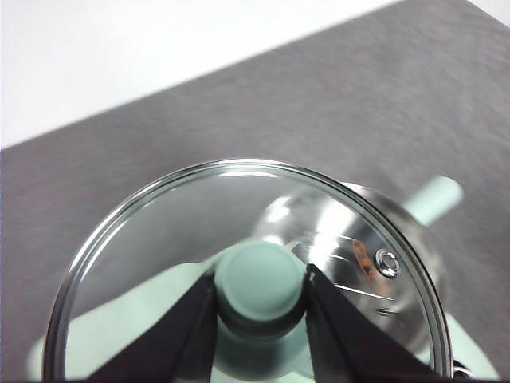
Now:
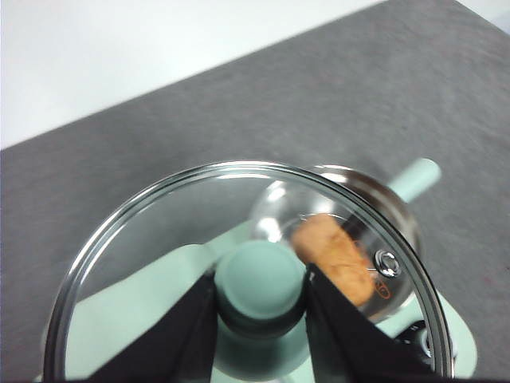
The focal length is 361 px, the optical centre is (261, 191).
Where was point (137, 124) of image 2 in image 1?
[134, 130]
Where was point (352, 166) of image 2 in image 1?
[364, 182]
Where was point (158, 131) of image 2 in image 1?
[157, 137]
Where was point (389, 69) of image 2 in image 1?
[402, 76]
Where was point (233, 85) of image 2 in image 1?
[236, 90]
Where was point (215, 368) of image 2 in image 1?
moved
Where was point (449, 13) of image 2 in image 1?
[465, 17]
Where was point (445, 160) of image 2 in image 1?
[464, 177]
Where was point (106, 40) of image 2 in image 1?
[102, 40]
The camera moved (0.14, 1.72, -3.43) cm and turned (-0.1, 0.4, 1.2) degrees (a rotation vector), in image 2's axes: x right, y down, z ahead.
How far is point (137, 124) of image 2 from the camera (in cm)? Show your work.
In image 1: (134, 130)
Lens distortion: small
Without the rotation = (134, 130) rotated by (0.1, -0.4, -1.2) degrees = (130, 132)
Disparity in y = 132 − 124 = 8 px, too small to triangulate
Depth by eye ≈ 56.1 cm
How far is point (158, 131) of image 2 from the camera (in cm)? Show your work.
In image 1: (157, 137)
Lens distortion: small
Without the rotation = (157, 137) rotated by (0.1, -0.4, -1.2) degrees = (153, 138)
Disparity in y = 138 − 131 = 7 px, too small to triangulate
Depth by eye ≈ 55.7 cm
